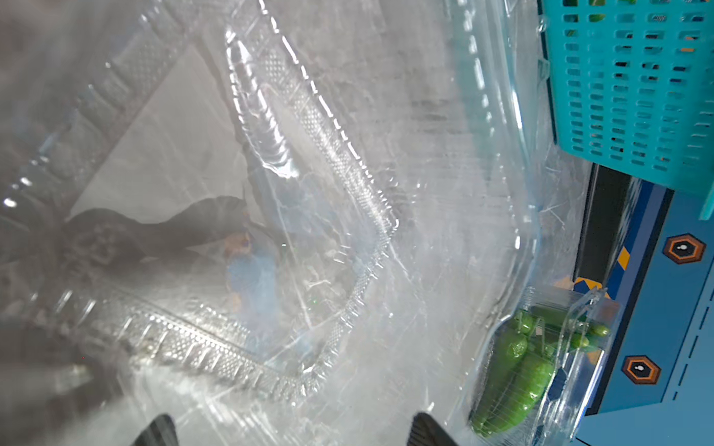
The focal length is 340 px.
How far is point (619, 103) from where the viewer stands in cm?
27.5

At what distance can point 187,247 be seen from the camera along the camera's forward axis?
0.097 m

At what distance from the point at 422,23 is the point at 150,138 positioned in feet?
0.416

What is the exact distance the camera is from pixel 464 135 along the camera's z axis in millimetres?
214

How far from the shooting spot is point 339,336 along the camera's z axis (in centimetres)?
16.5

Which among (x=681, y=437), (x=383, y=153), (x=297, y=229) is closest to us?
(x=297, y=229)

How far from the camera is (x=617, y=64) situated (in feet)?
0.832

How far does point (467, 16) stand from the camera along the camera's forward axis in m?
0.188

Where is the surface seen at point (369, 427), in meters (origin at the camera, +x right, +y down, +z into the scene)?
(0.007, 0.117, 0.209)

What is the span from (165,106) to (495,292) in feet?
1.019

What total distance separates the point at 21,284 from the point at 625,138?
36.3 centimetres

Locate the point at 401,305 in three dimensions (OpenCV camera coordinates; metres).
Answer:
(0.024, 0.045, 0.204)

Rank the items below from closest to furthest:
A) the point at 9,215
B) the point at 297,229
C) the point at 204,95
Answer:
the point at 9,215 → the point at 204,95 → the point at 297,229

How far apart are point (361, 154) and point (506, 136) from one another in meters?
0.156

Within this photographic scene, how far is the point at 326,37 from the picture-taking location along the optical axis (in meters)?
0.121

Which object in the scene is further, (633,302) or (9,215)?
(633,302)

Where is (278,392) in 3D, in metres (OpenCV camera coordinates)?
(-0.034, 0.068, 0.141)

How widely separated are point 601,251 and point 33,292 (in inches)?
25.79

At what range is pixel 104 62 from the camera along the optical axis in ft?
0.236

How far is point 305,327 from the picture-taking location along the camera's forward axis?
0.145 metres

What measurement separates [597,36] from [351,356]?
0.237 m

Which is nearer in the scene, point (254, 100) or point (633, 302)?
point (254, 100)

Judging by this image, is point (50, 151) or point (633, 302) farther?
point (633, 302)
